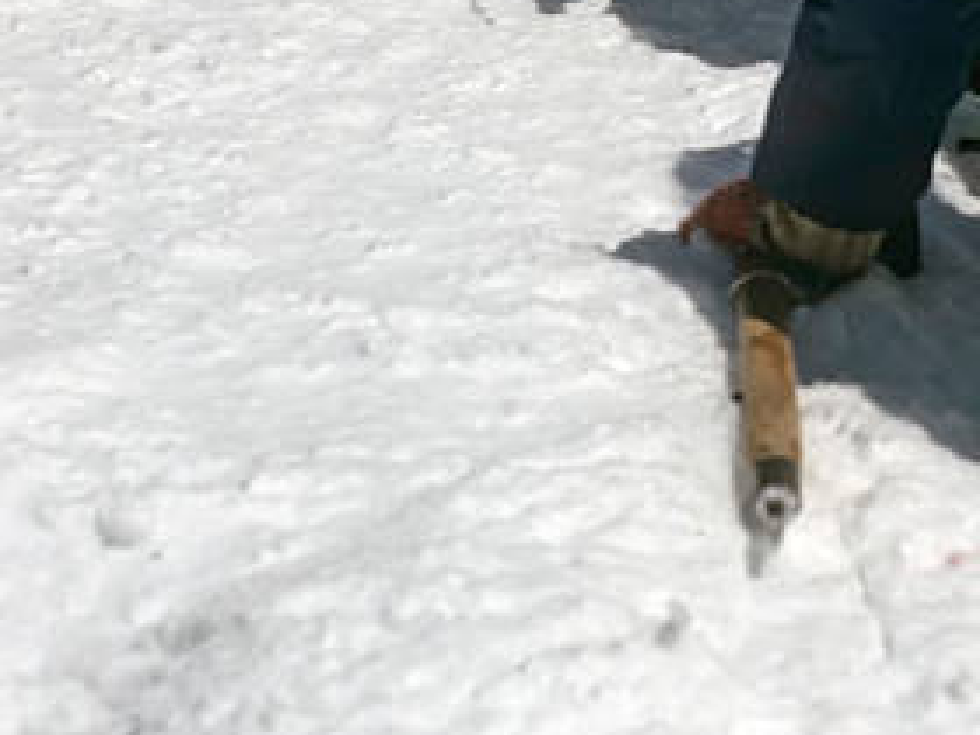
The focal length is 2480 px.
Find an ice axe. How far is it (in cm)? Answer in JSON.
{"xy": [768, 390], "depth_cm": 214.3}
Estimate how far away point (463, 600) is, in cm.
190.3
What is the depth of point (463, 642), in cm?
186.0
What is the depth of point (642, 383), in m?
2.245
